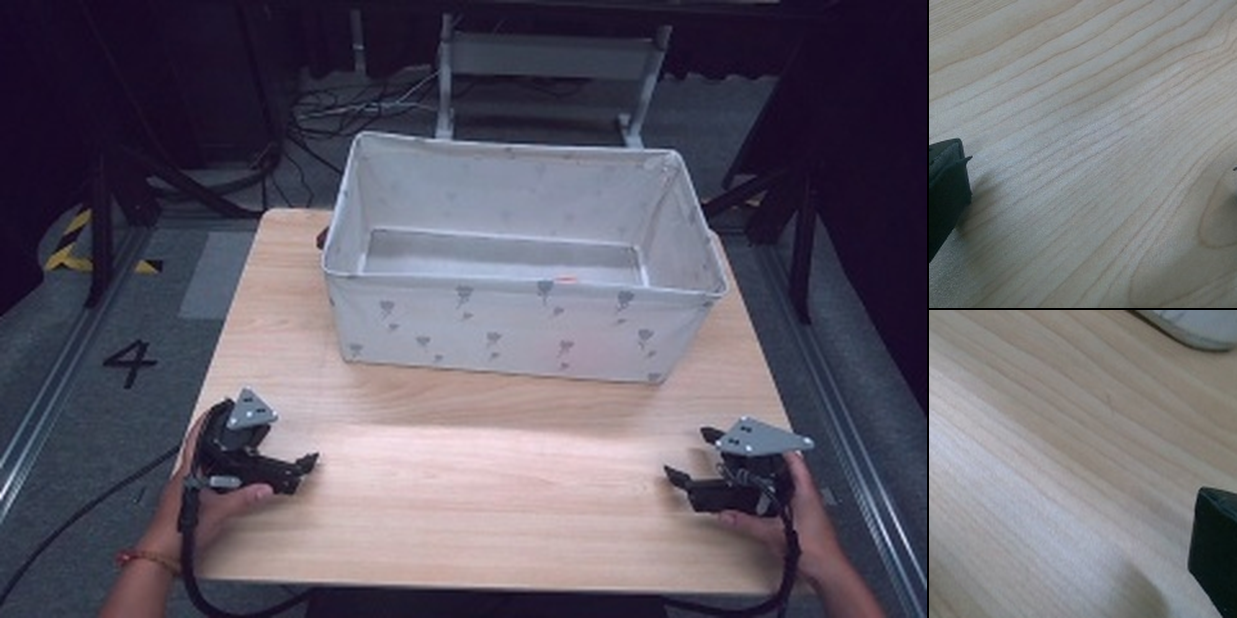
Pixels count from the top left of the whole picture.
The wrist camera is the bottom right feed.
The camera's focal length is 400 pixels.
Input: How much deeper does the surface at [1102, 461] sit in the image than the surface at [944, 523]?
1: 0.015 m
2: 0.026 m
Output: 2
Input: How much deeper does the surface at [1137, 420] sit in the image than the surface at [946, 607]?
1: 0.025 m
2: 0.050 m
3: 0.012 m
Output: 2
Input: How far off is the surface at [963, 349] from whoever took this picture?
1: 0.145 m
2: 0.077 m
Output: 1
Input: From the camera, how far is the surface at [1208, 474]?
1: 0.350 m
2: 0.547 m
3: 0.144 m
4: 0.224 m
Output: 3
